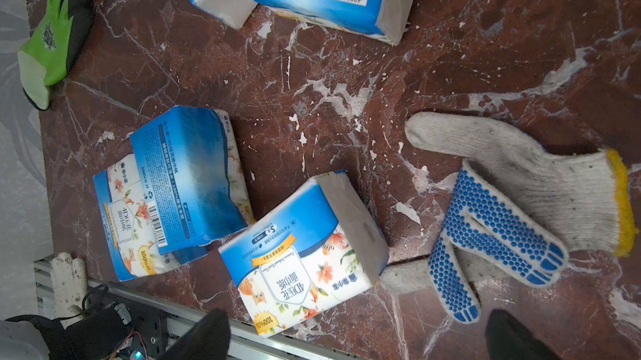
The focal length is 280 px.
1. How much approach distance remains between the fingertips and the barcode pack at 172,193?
17.5 centimeters
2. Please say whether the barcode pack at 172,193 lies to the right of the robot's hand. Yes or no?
no
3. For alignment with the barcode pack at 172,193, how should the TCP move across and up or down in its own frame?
left: 18.9 centimeters; down: 6.4 centimeters
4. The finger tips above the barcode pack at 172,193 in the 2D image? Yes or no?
no
